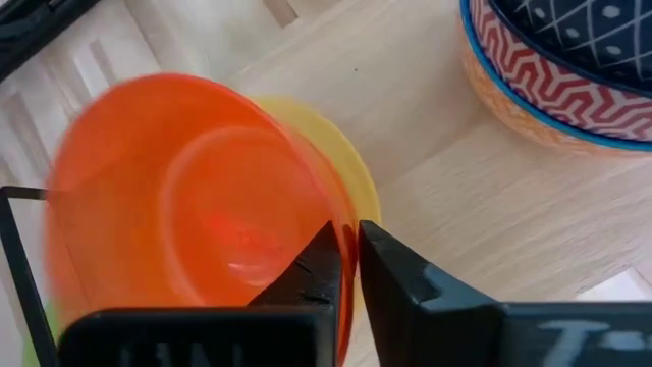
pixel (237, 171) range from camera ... 138 millimeters.
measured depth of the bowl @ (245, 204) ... 138 millimeters.
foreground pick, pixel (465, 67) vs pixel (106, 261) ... Pixel (106, 261).
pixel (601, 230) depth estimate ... 155 millimeters.
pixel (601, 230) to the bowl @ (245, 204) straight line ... 165 millimeters.
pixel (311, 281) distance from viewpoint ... 66 millimeters.
